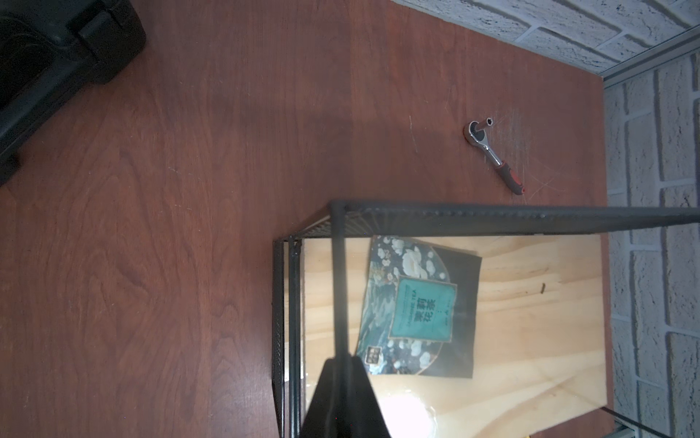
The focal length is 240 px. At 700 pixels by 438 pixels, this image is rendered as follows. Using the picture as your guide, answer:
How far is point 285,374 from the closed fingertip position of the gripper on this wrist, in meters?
0.069

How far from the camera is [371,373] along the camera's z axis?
0.528 ft

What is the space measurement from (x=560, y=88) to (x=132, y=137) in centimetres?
71.1

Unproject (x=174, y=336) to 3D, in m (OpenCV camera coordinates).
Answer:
(-0.185, 0.116, 0.263)

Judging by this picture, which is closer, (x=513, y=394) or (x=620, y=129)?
(x=513, y=394)

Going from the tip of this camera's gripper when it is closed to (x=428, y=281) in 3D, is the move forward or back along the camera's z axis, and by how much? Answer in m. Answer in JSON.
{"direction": "forward", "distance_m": 0.077}

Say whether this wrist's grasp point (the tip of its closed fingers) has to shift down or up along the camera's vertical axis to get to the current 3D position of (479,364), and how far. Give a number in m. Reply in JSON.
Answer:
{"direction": "down", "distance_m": 0.051}

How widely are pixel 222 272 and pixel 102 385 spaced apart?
0.478 feet

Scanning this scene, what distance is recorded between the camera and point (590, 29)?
1.514 ft

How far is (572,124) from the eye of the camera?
49.0 cm

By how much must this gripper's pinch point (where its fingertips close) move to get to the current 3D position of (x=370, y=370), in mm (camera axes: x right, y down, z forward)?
(16, 42, 66)

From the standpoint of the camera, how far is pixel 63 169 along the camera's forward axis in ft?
0.779

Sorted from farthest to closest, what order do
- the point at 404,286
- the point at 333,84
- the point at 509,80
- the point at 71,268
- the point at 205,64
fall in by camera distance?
the point at 509,80 > the point at 333,84 > the point at 205,64 > the point at 71,268 > the point at 404,286

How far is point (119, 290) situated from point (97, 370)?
0.244 ft

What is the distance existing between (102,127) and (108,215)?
85 mm

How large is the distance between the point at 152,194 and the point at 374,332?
264mm

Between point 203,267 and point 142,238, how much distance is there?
0.215 feet

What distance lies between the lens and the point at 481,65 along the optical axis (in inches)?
16.79

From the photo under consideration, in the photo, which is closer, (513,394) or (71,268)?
(513,394)

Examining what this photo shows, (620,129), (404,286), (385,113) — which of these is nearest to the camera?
(404,286)

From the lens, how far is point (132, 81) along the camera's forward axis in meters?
0.258

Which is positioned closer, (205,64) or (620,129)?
(205,64)

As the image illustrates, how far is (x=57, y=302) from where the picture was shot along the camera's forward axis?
0.233 m

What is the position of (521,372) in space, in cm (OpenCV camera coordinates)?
(14.9, 12.0, 20.7)

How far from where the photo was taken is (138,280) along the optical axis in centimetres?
25.4

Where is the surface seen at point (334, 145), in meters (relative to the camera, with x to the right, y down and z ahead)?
(-0.016, -0.096, 0.332)

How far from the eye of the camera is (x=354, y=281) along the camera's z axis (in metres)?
0.157
